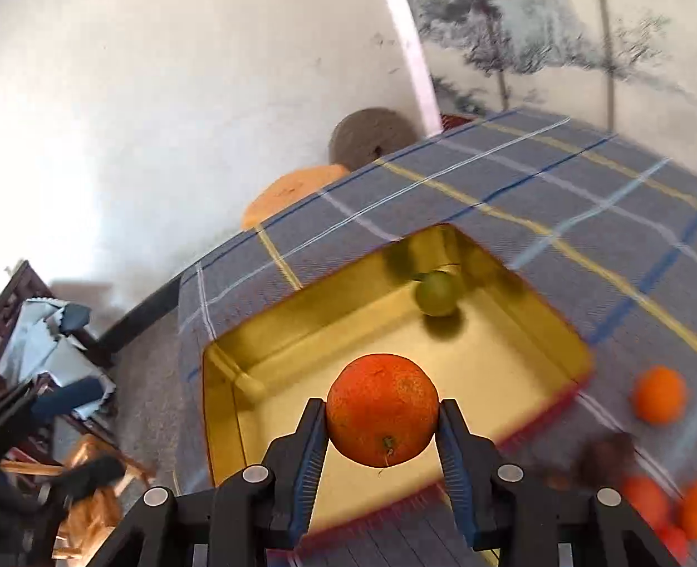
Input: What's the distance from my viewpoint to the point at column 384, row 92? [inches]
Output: 61.8
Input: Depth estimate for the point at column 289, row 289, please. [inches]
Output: 14.2
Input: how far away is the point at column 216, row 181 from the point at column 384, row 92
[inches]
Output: 37.0
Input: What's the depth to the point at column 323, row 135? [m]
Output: 1.587
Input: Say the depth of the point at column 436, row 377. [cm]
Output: 23.1
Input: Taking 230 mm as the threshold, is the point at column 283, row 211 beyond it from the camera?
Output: Yes.
